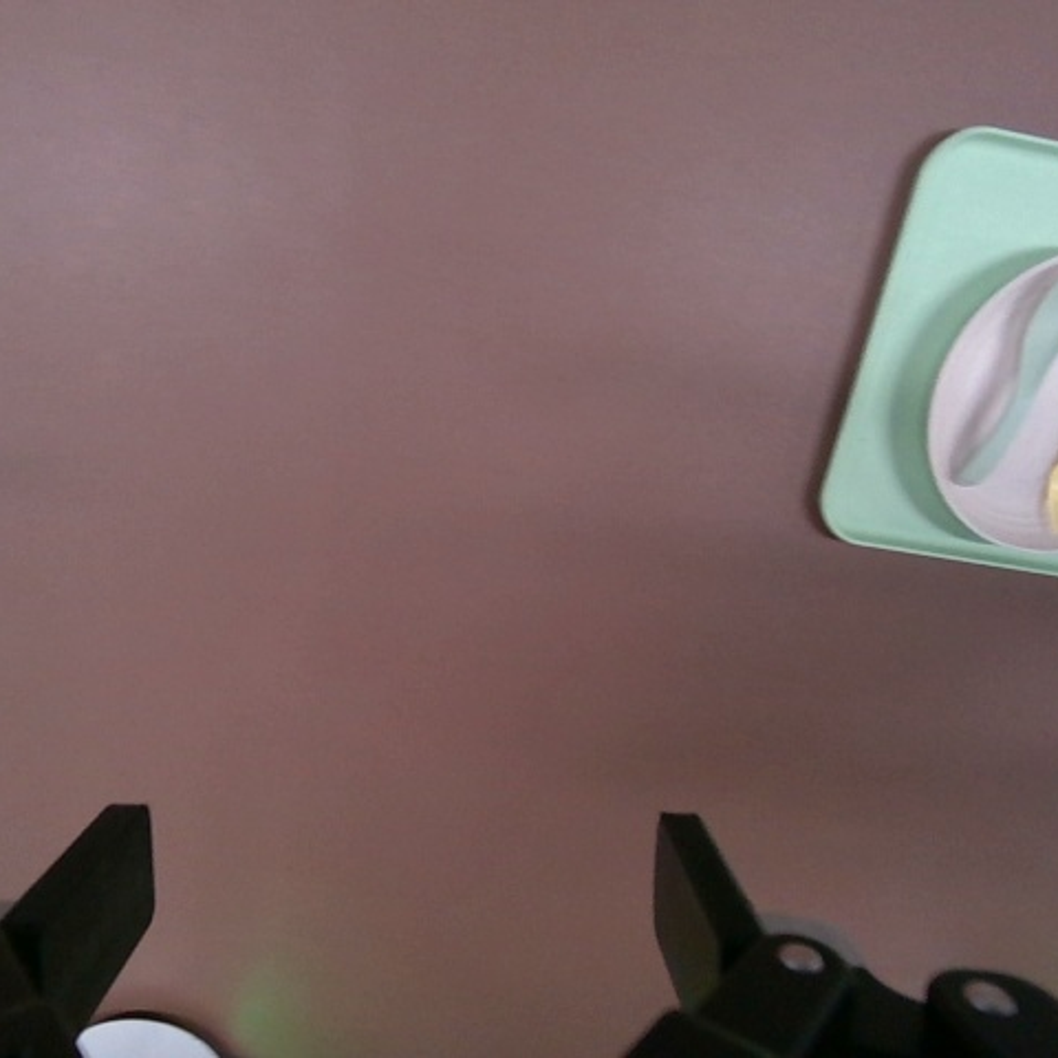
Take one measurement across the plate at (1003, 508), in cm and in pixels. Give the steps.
Physical size: about 19.1 cm
Opposite edges: (1042, 263), (1042, 552)
Apparent size = 552 - 263 = 289 px
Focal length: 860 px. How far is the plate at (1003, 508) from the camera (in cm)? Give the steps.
Depth = focal length * physical size / apparent size = 860 * 19.1 / 289 = 56.8 cm
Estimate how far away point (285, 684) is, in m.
0.604
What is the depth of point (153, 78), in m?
0.489
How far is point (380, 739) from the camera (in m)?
0.620
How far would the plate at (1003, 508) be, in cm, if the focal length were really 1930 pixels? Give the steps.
Depth = focal length * physical size / apparent size = 1930 * 19.1 / 289 = 127.6 cm
